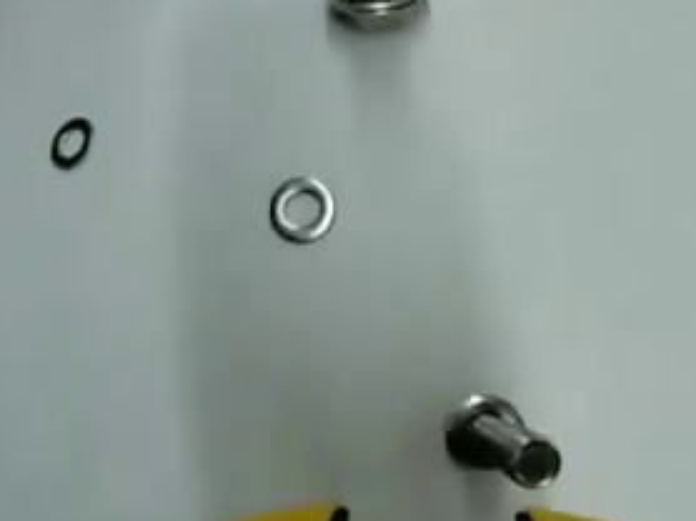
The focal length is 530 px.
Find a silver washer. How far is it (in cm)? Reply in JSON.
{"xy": [299, 189], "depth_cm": 14.9}
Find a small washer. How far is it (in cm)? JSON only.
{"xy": [71, 144], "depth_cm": 15.1}
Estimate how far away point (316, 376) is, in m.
0.140
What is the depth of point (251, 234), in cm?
14.7
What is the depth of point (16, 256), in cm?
14.4
